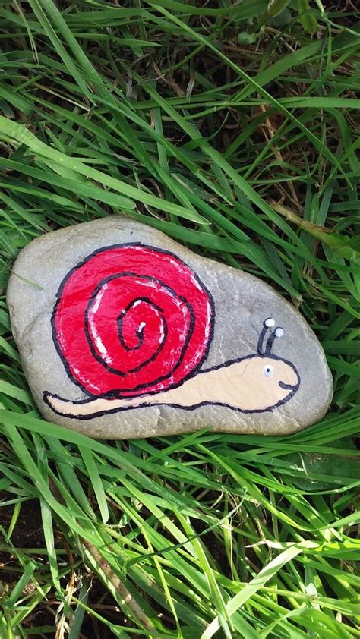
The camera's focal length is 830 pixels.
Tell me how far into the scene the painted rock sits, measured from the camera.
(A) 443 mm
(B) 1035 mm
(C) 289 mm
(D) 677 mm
C
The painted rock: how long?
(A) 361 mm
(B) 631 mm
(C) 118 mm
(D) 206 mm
C
